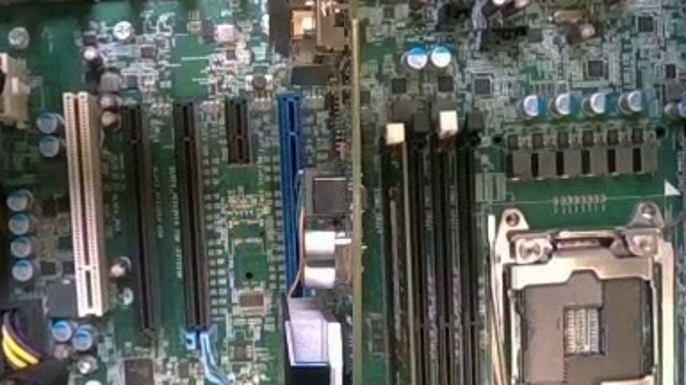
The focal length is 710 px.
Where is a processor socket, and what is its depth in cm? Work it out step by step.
Position in the image: (581, 332)
Edges: (496, 328), (674, 323)
Apparent span = √((674 - 496)² + (328 - 323)²) = 178 px
Real span ≈ 7.4 cm
Depth = focal length · real span / apparent span = 710 · 7.4 / 178 = 29.5 cm
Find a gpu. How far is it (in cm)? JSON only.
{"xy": [318, 350], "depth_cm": 14.4}
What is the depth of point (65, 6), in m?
0.274
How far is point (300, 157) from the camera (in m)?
0.272
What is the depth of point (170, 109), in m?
0.277
